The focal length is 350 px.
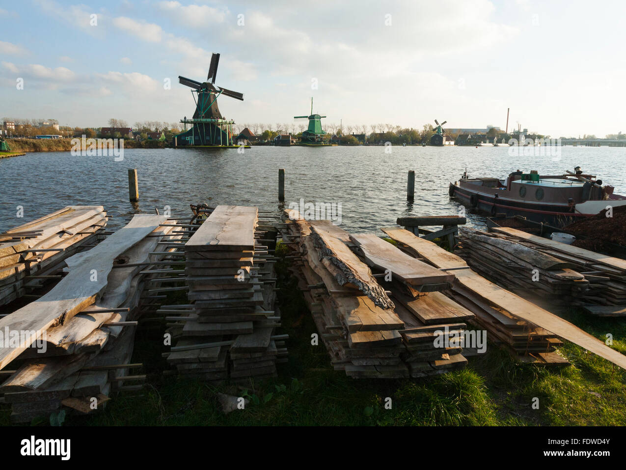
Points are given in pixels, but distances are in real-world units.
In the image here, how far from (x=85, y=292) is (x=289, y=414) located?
340 centimetres

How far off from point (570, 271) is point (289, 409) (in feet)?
20.8

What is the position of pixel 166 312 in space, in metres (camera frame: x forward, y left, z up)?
(6.43, 2.67, -1.40)

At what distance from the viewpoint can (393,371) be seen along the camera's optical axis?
4763mm

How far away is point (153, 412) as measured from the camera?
452 cm

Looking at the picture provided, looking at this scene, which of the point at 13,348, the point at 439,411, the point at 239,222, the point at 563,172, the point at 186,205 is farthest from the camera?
the point at 563,172

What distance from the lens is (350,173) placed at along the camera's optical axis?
45251 millimetres

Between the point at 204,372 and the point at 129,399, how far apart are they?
0.97 meters

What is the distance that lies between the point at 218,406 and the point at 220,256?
2.11 meters

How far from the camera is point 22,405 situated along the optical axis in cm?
404

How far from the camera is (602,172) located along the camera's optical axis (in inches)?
2231

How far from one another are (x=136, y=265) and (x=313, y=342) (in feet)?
12.0

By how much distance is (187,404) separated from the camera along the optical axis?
4.73 meters

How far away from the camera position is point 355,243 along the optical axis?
7.64 metres

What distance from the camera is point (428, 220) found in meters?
12.0

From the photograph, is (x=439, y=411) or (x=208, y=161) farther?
(x=208, y=161)

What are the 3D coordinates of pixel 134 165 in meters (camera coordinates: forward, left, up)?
(50.88, 25.66, 9.98)

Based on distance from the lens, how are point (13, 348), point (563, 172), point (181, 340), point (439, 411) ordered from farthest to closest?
point (563, 172)
point (181, 340)
point (439, 411)
point (13, 348)

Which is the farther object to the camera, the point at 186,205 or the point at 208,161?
the point at 208,161

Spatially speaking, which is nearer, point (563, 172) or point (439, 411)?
point (439, 411)

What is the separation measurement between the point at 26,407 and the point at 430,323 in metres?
5.13

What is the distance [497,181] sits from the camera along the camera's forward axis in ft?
79.7

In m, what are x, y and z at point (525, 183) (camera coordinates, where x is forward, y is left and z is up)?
(19.68, -11.89, 2.90)
